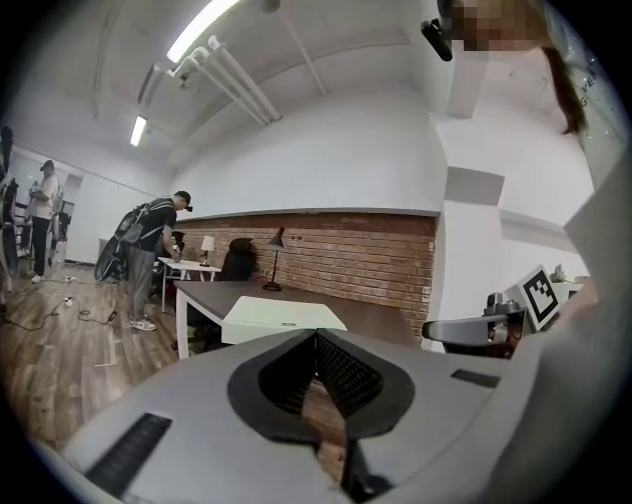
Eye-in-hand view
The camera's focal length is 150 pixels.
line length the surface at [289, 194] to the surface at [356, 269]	33.9 inches
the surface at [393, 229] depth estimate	41.1 inches
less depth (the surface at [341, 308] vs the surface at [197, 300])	The surface at [197, 300]
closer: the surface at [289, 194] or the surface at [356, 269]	The surface at [356, 269]
